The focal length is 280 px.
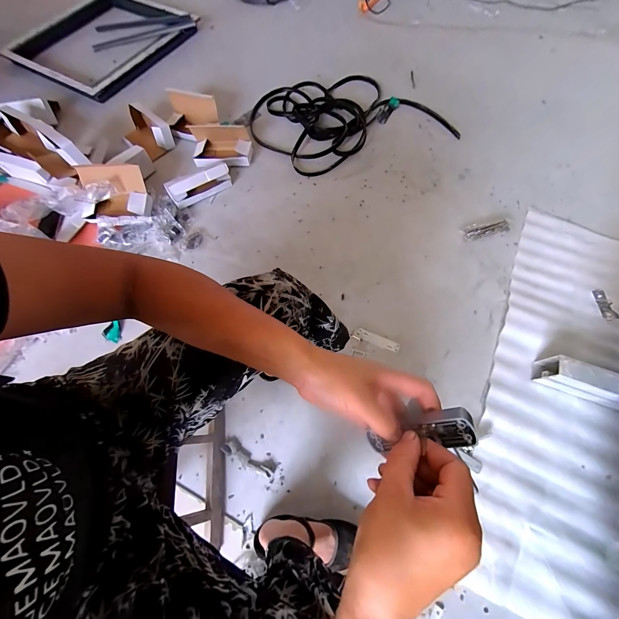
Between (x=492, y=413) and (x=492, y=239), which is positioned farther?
(x=492, y=239)

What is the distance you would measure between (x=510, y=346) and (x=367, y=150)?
889 mm

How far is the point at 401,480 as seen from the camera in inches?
8.25

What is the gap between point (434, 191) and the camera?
1063mm

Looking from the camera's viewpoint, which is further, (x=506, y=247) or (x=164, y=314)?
(x=506, y=247)

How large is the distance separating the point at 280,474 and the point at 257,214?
838 mm

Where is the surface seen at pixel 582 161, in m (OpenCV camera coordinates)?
(1.078, -0.585, 1.107)

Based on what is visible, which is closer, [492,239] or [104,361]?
[104,361]

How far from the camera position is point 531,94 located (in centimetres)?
123.6

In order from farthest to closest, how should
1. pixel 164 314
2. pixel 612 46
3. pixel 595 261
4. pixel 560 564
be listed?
pixel 612 46 → pixel 595 261 → pixel 560 564 → pixel 164 314

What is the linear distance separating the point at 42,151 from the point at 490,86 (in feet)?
6.281

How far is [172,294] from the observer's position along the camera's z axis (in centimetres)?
28.4

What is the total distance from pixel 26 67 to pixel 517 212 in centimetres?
237.5

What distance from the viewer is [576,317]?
824 millimetres

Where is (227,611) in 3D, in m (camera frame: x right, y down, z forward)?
(-0.084, 0.310, 0.288)

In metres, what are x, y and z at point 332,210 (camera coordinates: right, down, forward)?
(0.084, -0.363, 1.028)

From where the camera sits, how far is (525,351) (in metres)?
0.808

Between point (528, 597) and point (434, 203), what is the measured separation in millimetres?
1109

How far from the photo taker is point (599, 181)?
1060mm

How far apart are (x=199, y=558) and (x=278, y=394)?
44.9 centimetres

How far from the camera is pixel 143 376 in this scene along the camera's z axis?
360mm

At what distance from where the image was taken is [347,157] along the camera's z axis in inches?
44.44

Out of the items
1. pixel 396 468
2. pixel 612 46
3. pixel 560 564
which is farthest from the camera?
pixel 612 46
